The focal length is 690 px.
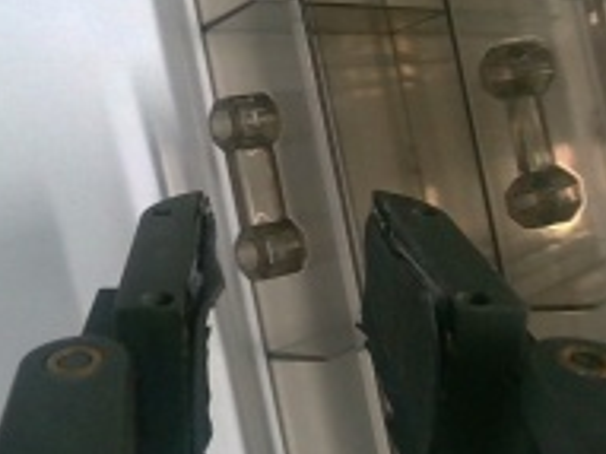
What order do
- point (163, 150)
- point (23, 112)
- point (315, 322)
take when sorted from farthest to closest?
point (315, 322) → point (163, 150) → point (23, 112)

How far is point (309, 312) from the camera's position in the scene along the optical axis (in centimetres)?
16.4

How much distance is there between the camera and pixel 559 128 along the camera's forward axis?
0.140 m

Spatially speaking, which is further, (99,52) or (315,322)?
(315,322)

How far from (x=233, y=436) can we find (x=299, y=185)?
59 mm

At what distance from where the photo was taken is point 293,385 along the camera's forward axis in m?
0.159

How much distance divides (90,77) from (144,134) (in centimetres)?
1.6

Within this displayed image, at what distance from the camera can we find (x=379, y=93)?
0.185 metres

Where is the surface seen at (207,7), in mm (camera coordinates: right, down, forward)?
(-22, -49, 152)

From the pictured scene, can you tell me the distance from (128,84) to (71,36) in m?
0.015

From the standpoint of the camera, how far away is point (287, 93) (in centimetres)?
16.6

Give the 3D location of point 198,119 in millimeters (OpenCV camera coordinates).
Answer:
(-23, -23, 148)

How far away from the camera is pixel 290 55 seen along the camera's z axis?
0.168 metres

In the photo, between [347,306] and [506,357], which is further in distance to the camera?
[347,306]

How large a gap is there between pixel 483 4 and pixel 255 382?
0.313 feet

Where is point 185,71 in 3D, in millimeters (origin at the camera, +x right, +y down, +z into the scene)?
(-26, -34, 147)

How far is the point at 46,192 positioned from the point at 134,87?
30 mm

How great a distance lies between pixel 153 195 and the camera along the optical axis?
0.139 m

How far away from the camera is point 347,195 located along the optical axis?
0.574 feet

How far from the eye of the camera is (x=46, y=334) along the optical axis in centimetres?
12.1

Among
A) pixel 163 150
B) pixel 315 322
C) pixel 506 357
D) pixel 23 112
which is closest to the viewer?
pixel 506 357

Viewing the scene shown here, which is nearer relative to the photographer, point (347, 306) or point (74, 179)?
point (74, 179)

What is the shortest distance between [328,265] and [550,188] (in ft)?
0.177
